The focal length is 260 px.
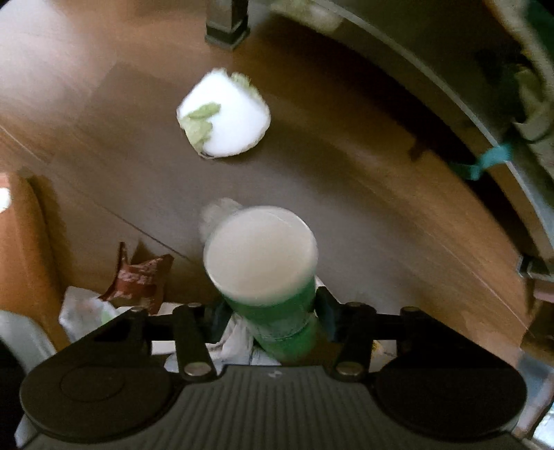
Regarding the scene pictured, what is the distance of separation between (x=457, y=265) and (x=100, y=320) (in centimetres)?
40.4

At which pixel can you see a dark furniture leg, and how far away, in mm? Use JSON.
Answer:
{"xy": [227, 27], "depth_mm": 186}

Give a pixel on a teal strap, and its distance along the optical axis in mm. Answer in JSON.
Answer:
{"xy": [484, 162], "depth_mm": 162}

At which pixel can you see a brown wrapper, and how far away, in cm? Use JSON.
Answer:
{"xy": [138, 280], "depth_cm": 18.5}

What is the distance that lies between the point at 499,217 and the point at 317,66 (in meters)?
0.33

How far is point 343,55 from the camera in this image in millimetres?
231

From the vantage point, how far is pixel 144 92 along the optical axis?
8.16 inches

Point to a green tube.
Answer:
(262, 256)

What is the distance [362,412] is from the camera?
0.04 meters

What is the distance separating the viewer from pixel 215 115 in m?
0.19

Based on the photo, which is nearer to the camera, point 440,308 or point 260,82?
point 260,82

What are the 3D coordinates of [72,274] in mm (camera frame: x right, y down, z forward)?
(-216, 48, 209)

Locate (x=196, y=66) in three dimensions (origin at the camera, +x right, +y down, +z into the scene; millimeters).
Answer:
(-79, -161, 212)

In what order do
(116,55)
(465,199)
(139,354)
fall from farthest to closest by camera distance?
(465,199) → (116,55) → (139,354)

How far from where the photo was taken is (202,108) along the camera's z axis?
19.0 cm

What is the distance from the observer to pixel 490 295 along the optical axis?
28.8 cm

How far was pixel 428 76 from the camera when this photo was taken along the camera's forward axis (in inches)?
5.86

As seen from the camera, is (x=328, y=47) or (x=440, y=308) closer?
(x=328, y=47)

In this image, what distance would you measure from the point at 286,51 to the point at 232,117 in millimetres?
109

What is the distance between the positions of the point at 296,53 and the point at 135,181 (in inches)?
8.10

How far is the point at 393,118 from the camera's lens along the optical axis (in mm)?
243
